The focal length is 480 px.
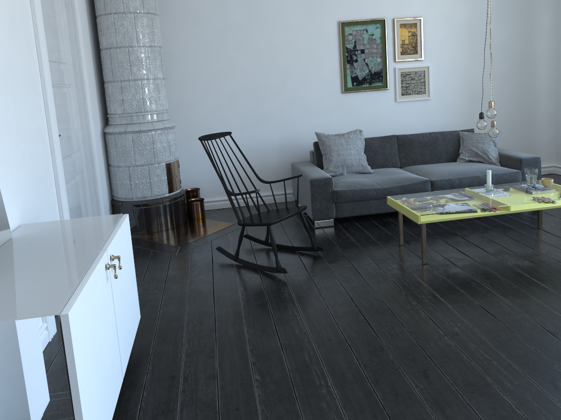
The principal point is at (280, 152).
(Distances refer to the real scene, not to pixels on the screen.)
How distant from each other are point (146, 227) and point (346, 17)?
317cm

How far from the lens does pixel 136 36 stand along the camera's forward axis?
459 centimetres

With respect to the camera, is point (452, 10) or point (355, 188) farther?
point (452, 10)

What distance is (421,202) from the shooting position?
11722 mm

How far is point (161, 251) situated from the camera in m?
4.20

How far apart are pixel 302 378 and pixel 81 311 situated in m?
1.14

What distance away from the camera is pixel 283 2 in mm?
5359

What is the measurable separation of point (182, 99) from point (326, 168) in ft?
5.77

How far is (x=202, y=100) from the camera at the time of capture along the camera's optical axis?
211 inches

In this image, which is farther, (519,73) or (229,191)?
(519,73)

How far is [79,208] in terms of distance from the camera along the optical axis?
12.8 feet

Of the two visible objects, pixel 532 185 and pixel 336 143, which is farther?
pixel 336 143

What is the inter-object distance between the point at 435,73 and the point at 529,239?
8.12 feet

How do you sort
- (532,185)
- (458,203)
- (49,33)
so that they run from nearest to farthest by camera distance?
(49,33), (532,185), (458,203)

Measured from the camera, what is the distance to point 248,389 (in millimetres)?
2226

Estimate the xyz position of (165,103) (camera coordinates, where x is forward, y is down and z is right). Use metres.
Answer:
(4.89, -0.50, -1.17)

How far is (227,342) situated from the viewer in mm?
2650

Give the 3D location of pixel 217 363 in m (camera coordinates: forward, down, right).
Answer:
(2.45, 1.07, -0.32)

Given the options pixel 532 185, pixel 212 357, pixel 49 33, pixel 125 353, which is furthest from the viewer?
pixel 532 185

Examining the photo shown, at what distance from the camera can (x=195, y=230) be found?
15.6 feet

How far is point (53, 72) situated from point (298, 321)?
2.50 metres

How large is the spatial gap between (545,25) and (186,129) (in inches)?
177

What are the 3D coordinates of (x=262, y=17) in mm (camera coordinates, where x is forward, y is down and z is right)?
(5346, -1497, -203)
